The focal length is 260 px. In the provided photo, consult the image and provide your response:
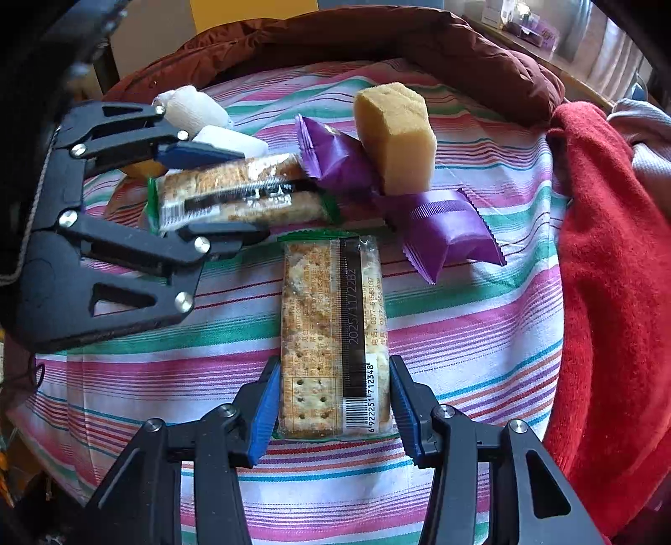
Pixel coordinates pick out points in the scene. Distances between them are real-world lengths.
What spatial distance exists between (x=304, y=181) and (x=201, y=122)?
0.380ft

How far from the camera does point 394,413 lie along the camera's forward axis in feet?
0.316

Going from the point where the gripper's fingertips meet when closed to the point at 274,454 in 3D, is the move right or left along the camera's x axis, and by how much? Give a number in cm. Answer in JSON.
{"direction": "left", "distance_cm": 3.2}

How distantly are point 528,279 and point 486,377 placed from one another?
0.063m

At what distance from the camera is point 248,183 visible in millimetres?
127

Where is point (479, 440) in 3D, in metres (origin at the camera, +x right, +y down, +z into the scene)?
(0.047, 0.048, 0.064)

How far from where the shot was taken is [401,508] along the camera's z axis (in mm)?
95

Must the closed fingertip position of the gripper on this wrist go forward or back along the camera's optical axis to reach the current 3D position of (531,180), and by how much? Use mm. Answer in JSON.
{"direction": "forward", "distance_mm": 24}

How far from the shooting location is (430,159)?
119 mm

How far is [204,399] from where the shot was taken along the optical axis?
0.122m

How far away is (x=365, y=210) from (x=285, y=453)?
0.147 meters

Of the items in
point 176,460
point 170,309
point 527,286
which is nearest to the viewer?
point 176,460

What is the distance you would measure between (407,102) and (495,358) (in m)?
0.147

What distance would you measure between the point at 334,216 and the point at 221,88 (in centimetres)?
28.3

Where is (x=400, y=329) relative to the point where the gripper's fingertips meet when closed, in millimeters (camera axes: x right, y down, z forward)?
(33, -18, 1)

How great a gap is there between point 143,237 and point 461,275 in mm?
161

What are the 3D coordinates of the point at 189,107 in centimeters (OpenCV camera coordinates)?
(-11.0, -14.1, 13.4)

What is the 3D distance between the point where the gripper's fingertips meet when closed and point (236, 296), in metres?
0.068

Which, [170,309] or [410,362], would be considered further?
[410,362]

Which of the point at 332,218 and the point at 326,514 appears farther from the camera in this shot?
the point at 332,218

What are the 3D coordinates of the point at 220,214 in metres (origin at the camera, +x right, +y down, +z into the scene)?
(-0.059, -0.042, 0.121)

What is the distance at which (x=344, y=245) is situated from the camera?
5.17 inches

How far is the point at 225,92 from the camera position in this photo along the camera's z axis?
0.745ft

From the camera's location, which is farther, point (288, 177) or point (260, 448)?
point (288, 177)

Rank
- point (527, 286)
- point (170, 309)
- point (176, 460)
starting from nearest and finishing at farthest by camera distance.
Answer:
point (176, 460) → point (170, 309) → point (527, 286)

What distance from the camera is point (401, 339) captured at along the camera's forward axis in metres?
0.128

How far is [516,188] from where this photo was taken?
0.154 metres
